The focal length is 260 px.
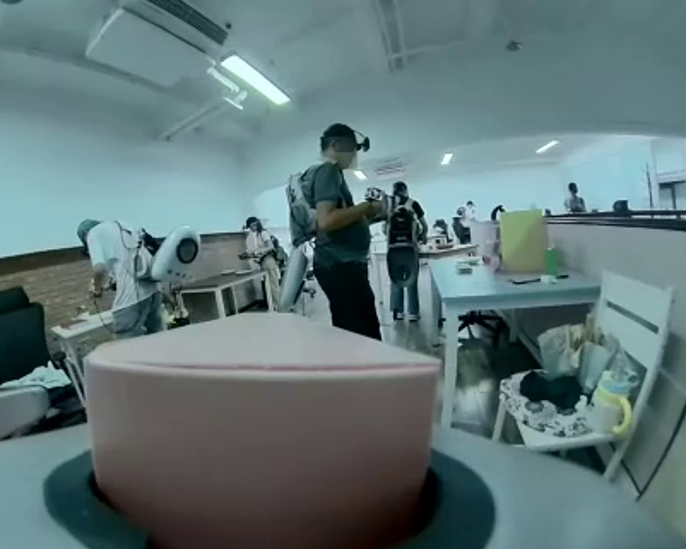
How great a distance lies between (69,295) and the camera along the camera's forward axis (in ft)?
4.95

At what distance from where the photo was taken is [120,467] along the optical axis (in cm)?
4.4

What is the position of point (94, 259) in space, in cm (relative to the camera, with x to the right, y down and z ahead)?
(-145.2, -11.0, 108.5)

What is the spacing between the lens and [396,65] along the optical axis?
10.857 feet

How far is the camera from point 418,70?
3.33 meters

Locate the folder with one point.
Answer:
(520, 243)

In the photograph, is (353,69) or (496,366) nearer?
(496,366)

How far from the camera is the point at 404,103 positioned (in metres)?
3.53

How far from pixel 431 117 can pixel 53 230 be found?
4806mm

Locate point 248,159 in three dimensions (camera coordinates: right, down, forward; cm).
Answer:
(-159.6, -209.3, 421.9)

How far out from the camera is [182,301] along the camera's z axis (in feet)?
9.11

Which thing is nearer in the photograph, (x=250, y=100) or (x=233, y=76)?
(x=233, y=76)

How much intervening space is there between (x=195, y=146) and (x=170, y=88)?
1.08m

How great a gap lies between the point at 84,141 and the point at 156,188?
3.419ft

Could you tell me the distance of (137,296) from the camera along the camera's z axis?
1.30 metres

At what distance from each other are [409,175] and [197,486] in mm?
6199

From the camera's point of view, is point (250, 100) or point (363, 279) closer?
point (363, 279)

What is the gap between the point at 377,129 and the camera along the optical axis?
371.9 cm
